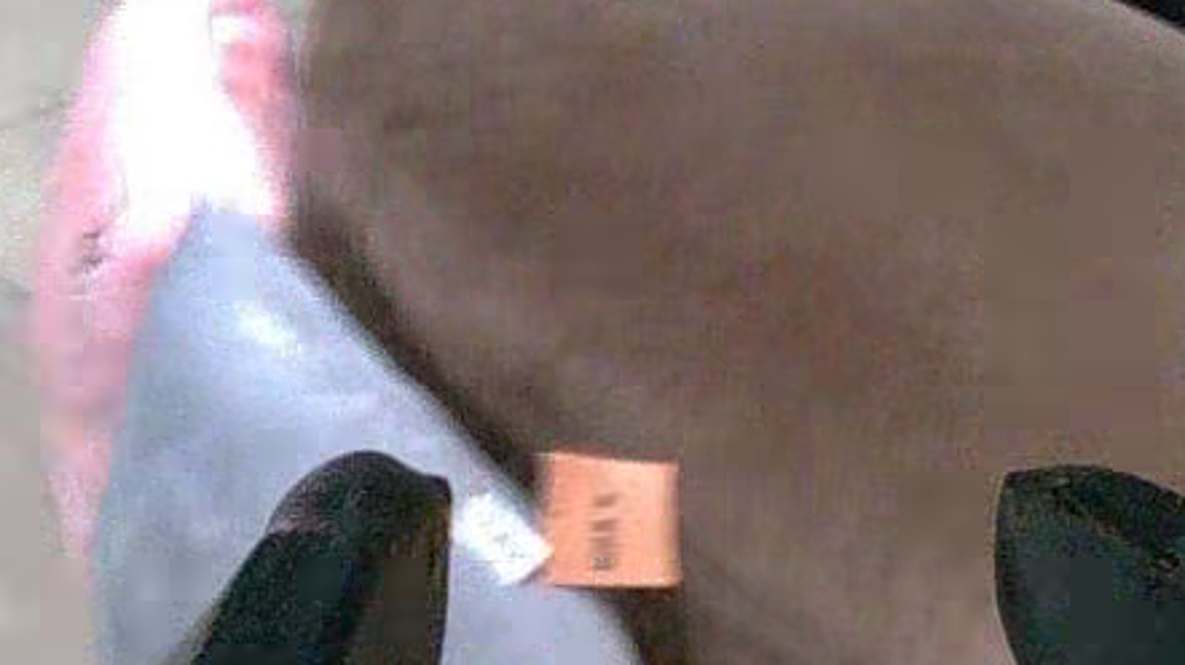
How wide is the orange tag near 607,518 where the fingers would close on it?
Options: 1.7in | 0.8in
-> 1.7in
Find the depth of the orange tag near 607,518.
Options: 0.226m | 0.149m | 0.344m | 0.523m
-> 0.344m
